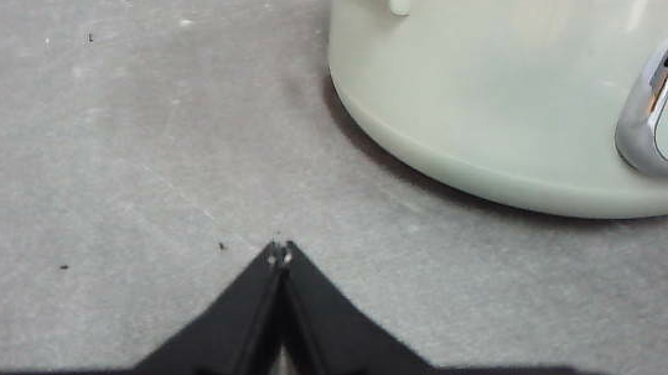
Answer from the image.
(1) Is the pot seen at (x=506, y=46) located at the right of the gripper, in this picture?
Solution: yes
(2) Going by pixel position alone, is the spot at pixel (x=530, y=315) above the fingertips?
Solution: no
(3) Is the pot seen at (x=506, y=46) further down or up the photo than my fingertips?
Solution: up
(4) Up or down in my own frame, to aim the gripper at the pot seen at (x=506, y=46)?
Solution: up
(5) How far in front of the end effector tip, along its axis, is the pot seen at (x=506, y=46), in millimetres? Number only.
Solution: 105
